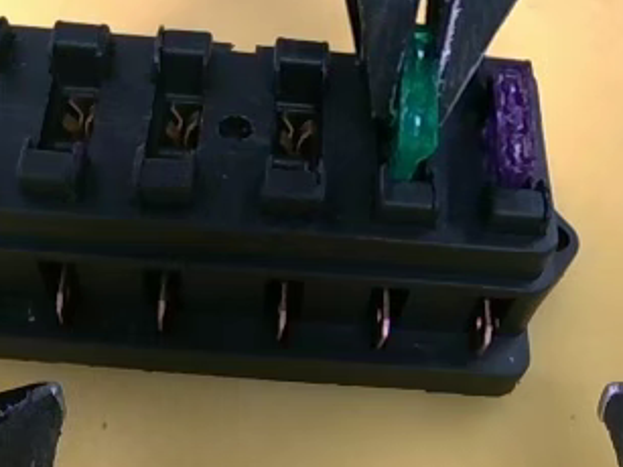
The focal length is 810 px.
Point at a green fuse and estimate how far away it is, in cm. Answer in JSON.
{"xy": [417, 90], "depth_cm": 9.9}
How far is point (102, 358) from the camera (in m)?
0.12
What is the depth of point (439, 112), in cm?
10.2
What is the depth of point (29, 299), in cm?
11.9
